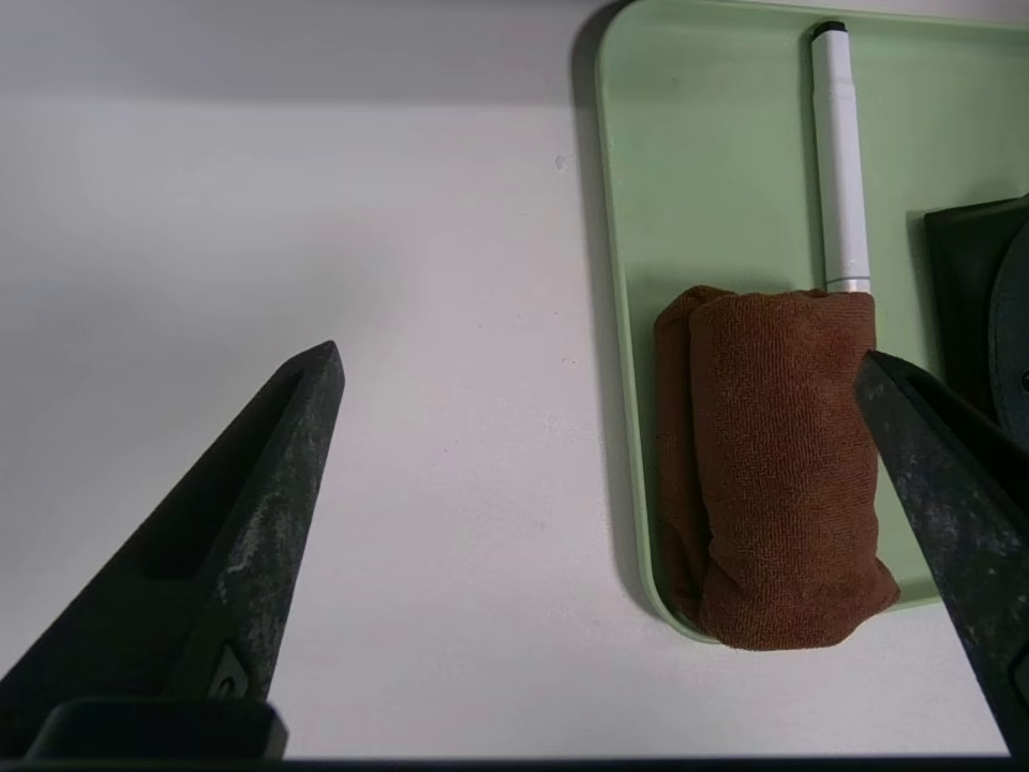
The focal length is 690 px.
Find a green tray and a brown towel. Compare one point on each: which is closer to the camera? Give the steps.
Green tray: at (1003, 108), depth: about 34.4 cm
Brown towel: at (780, 580), depth: about 23.4 cm
Compare the depths: 23.4 < 34.4
Closer: brown towel
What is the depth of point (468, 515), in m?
0.27
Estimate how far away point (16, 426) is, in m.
0.23
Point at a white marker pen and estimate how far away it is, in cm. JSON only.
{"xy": [832, 76], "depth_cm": 30.3}
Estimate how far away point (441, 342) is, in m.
0.27
